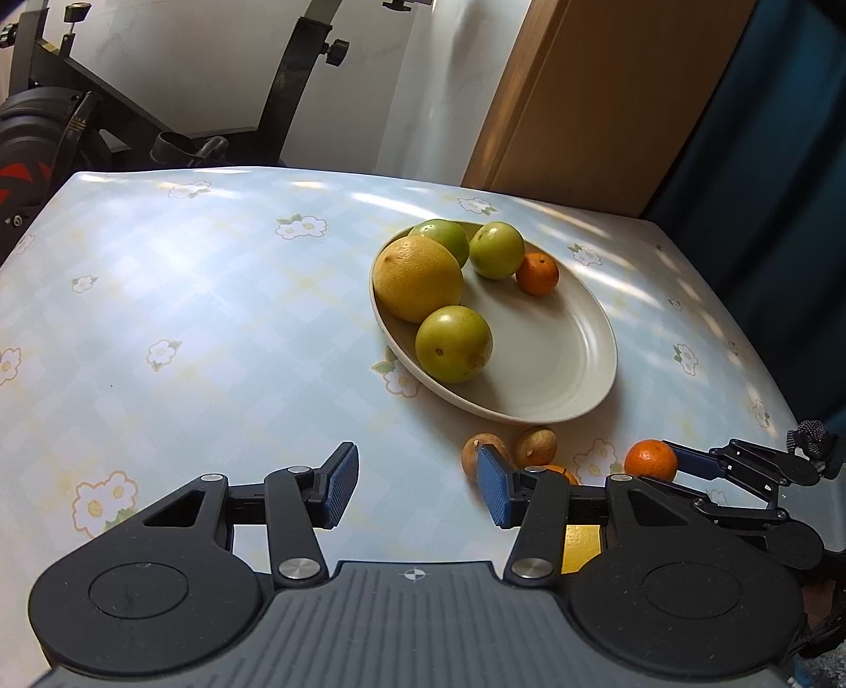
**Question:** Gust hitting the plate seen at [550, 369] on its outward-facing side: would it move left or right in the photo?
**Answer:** left

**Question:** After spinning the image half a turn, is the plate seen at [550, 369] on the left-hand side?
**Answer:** yes

